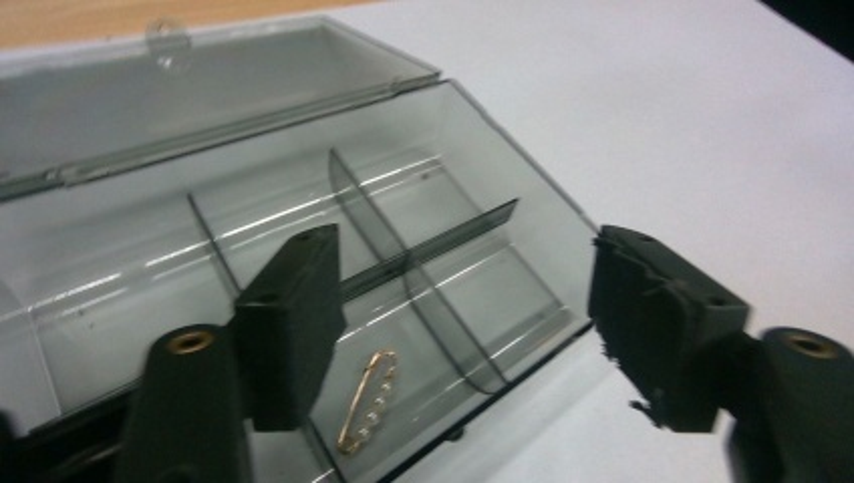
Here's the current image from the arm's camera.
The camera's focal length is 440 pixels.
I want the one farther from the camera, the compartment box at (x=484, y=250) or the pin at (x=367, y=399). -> compartment box
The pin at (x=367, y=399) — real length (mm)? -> 38
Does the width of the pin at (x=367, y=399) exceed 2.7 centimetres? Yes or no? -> no
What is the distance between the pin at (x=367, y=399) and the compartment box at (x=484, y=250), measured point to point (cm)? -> 8.7
